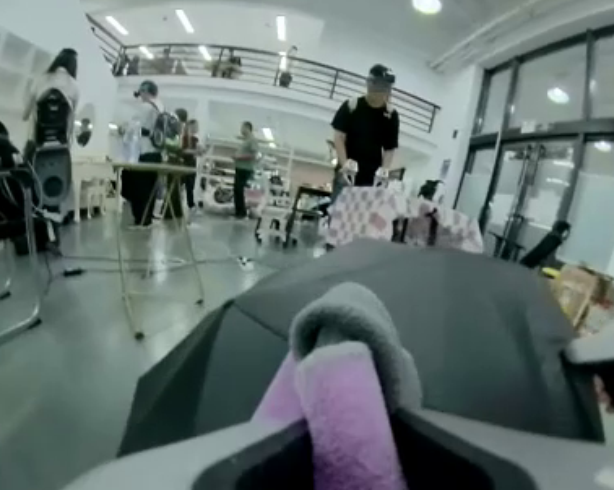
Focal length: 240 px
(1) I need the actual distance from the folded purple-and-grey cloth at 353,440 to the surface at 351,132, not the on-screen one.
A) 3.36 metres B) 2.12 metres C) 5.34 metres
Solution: B
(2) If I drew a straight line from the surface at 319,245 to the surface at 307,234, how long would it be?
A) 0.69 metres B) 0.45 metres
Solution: A
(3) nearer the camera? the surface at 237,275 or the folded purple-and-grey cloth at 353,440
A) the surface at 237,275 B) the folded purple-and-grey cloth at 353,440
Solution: B
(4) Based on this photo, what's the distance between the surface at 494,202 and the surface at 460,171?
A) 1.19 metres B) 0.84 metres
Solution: A
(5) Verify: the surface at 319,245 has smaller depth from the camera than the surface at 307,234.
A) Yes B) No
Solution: A
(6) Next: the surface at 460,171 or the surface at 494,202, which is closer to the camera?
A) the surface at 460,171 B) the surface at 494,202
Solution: B
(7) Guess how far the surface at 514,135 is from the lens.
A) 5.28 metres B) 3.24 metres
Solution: B
